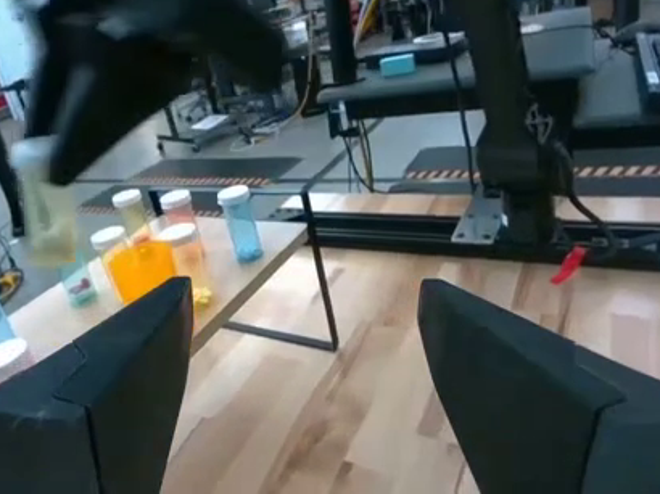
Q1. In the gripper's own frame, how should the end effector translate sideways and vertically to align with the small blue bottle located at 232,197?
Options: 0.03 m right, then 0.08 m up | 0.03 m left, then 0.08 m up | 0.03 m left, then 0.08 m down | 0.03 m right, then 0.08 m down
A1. 0.03 m left, then 0.08 m down

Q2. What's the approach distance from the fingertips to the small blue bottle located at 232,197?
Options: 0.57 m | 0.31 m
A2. 0.31 m

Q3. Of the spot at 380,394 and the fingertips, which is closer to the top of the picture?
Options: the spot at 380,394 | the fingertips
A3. the fingertips

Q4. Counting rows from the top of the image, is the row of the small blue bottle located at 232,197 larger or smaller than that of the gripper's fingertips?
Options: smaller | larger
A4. smaller

